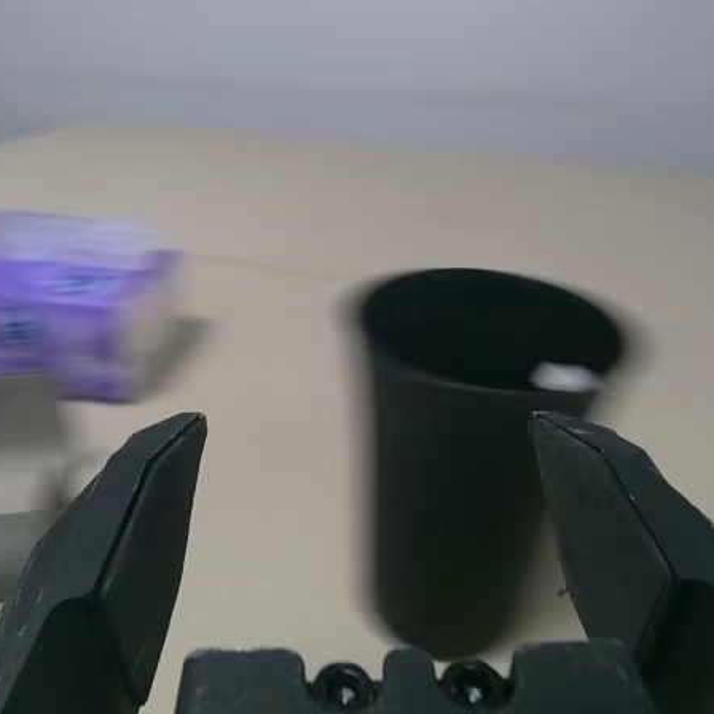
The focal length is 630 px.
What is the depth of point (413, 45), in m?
0.914
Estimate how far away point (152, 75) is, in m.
1.089
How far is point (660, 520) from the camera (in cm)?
8.4
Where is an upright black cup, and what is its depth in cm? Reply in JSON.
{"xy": [477, 462], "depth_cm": 17.3}
